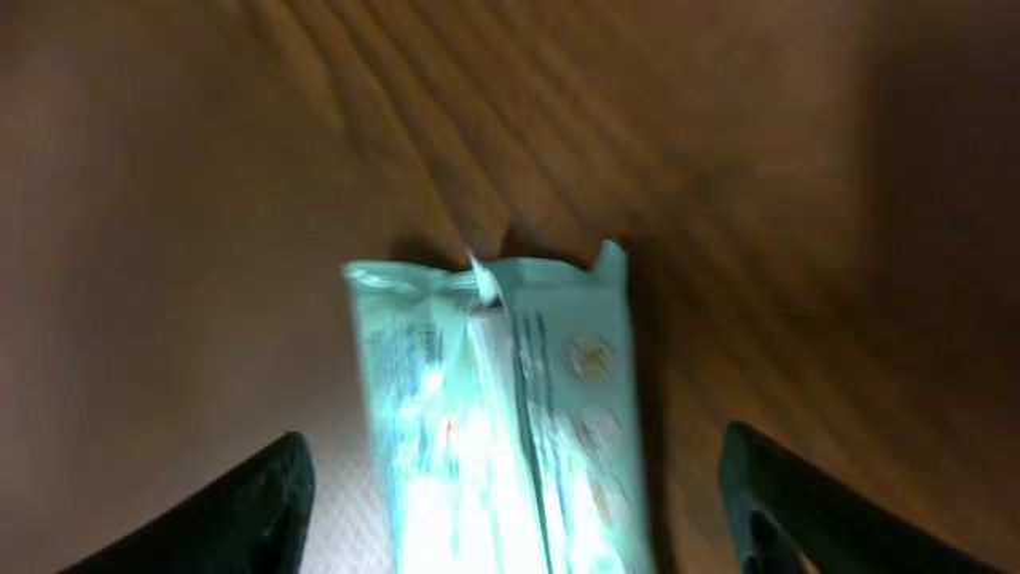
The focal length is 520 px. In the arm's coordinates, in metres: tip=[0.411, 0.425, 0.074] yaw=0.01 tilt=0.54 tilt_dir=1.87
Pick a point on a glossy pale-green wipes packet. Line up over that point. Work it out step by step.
Glossy pale-green wipes packet: pixel (498, 357)
Going straight down, the gripper lands at: (536, 425)
Offset right in the picture ≈ -0.011 m
Offset up in the picture ≈ 0.019 m
Picture right, in the arm's axes = (cos(yaw), sin(yaw)) = (cos(0.01), sin(0.01)) = (1.000, 0.010)
Picture up, in the arm's axes = (-sin(yaw), cos(yaw)) = (-0.010, 1.000)
Move = offset right × picture right + offset up × picture up = -0.011 × (1.000, 0.010) + 0.019 × (-0.010, 1.000) = (-0.011, 0.019) m
Goal = tip + move = (0.411, 0.425) + (-0.011, 0.019) = (0.400, 0.444) m
Distance to move = √((-0.011)² + 0.019²) = 0.022 m
Already lined up (within 0.02 m)? 0.022 ≥ 0.02, so no
